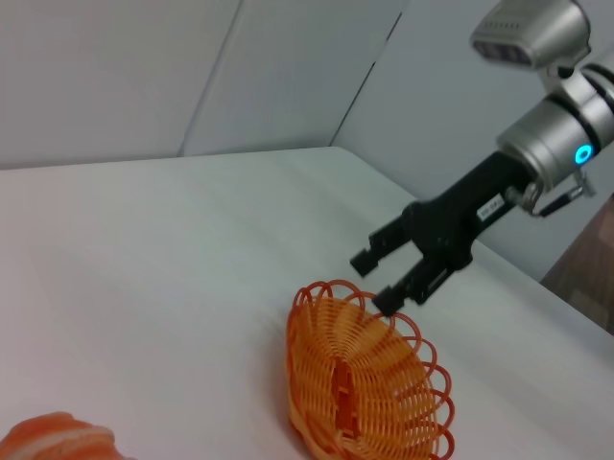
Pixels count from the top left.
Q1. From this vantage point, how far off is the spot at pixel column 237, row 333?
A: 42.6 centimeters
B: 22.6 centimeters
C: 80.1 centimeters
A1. A

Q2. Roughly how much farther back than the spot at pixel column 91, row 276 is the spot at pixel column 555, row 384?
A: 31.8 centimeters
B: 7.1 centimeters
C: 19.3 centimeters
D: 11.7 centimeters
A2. C

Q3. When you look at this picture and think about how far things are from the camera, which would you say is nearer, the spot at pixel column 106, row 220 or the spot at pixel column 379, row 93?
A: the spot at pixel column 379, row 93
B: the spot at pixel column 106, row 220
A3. B

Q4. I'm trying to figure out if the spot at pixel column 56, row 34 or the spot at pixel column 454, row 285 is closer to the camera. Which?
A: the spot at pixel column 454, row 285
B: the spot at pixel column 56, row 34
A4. B

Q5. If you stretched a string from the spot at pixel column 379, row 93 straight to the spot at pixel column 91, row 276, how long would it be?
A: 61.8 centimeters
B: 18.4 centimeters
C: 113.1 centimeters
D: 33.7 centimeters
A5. A

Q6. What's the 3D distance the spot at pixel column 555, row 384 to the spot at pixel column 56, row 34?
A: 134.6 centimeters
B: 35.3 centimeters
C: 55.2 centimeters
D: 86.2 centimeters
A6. C

